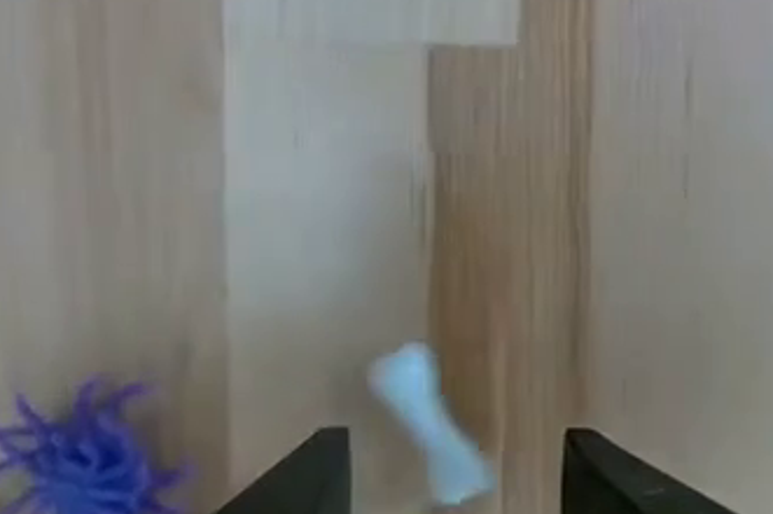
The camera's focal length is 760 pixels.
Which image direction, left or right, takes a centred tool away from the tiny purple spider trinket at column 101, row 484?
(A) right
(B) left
A
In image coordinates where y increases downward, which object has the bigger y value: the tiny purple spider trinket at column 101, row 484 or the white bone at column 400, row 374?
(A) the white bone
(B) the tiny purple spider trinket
B
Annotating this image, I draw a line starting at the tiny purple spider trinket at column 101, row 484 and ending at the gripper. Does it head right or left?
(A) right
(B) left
A
